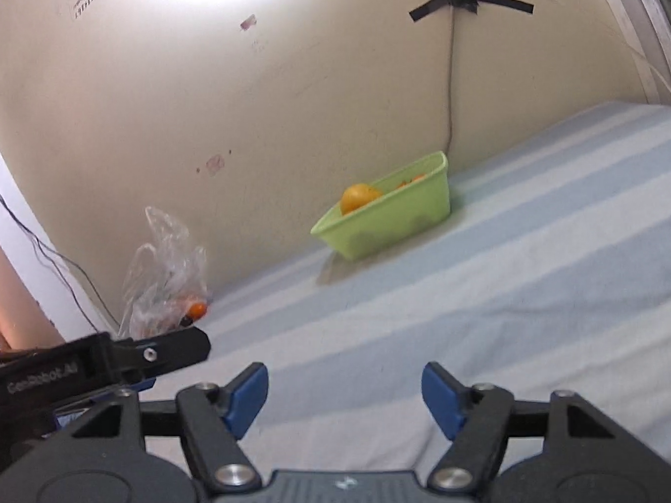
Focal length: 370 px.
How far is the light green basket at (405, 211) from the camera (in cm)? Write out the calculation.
Actual size: about 15.1 cm
Opposite edges: (325, 242), (447, 182)
Size in the image = sqrt((447 - 325)^2 + (242 - 182)^2) = 136 px
Distance from the camera = focal length * actual size / size in the image = 370 * 15.1 / 136 = 41.1 cm
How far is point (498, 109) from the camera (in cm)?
49.5
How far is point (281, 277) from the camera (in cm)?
56.2
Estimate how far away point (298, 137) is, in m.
0.57
